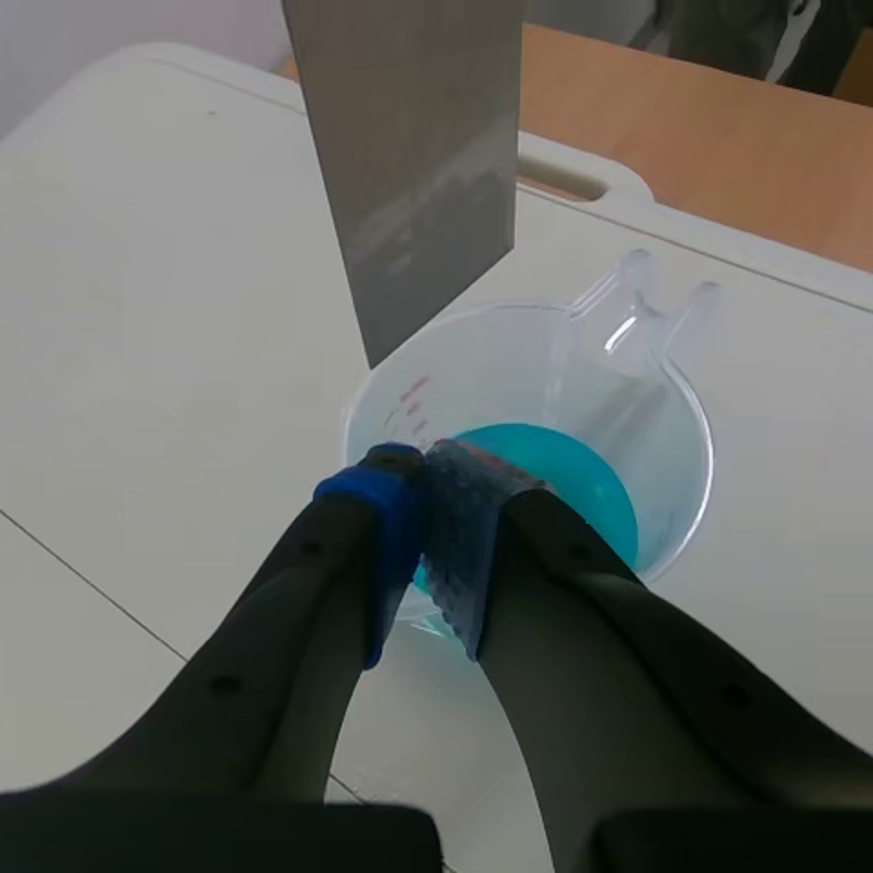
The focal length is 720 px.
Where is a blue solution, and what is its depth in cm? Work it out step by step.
Location: (553, 455)
Endpoints: (496, 423), (637, 527)
Span in pixels = √((637 − 496)² + (527 − 423)²) = 175 px
Physical span ≈ 5.8 cm
Depth = focal length × physical span / span in pixels = 720 × 5.8 / 175 = 23.9 cm
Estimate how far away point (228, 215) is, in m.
0.363
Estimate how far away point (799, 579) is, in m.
0.236
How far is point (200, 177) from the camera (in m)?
0.380
